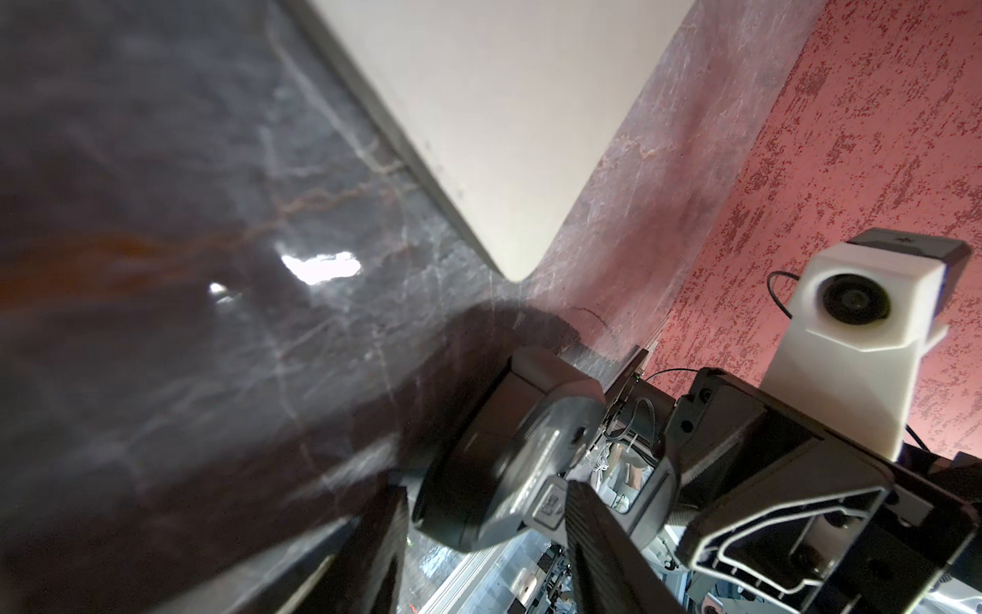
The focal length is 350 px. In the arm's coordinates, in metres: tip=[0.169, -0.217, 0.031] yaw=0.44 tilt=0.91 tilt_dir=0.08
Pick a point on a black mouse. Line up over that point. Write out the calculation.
Black mouse: at (494, 463)
Going straight down, the gripper lands at: (487, 499)
Gap right in the image: about 0.000 m
Gap up in the image: about 0.022 m
Image right, in the arm's axes = (cos(yaw), sin(yaw)) = (cos(0.44), sin(0.44)) = (0.905, 0.426)
Image up, in the arm's axes = (-sin(yaw), cos(yaw)) = (-0.426, 0.905)
Move = gap right * image right + gap up * image up = 0.000 * (0.905, 0.426) + 0.022 * (-0.426, 0.905) = (-0.009, 0.020) m
Goal = tip + move = (0.169, -0.217) + (-0.009, 0.020) = (0.160, -0.197) m
Distance to move = sqrt((-0.009)^2 + 0.020^2) = 0.022 m
Already lined up (within 0.02 m)? 0.022 >= 0.02, so no
